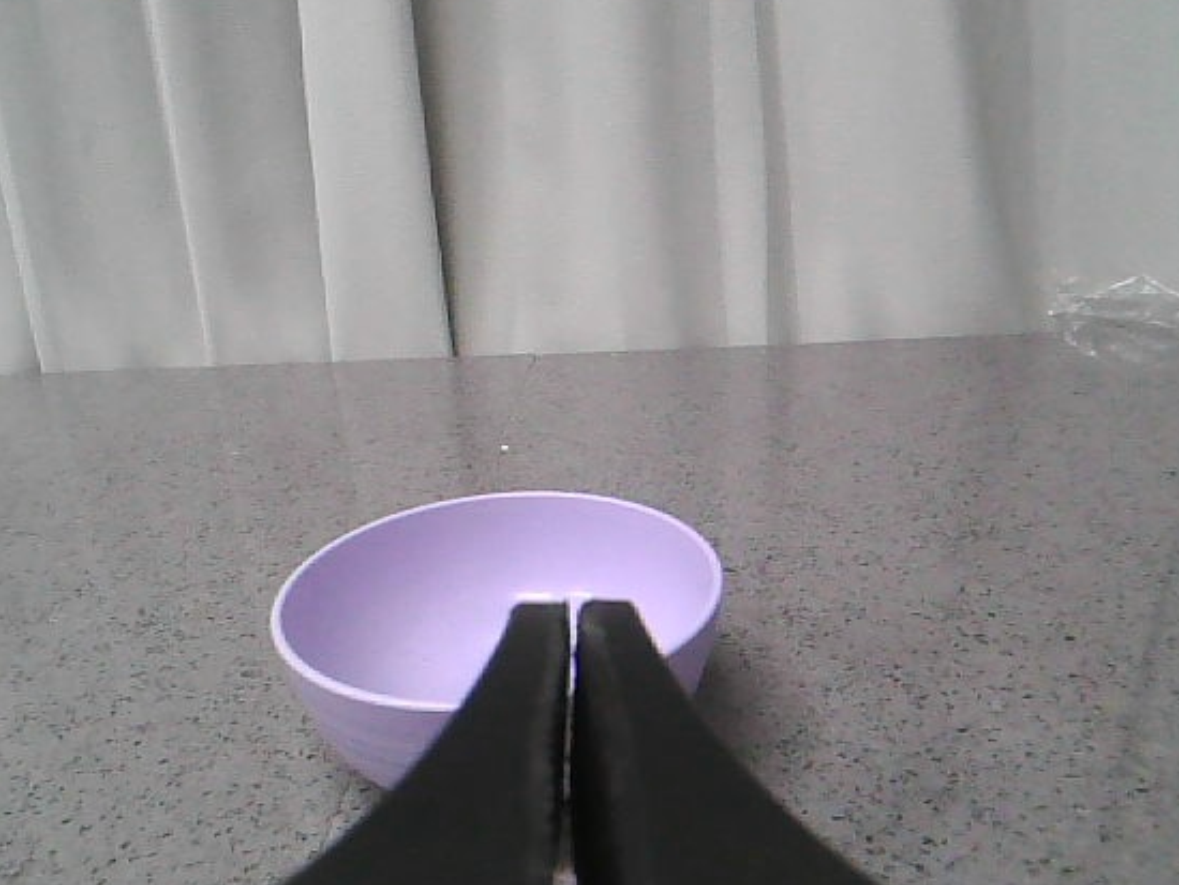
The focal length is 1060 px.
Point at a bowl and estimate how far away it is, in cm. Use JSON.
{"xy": [429, 596], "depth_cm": 36.4}
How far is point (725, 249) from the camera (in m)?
0.770
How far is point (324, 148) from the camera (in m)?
0.755
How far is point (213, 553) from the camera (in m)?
0.490
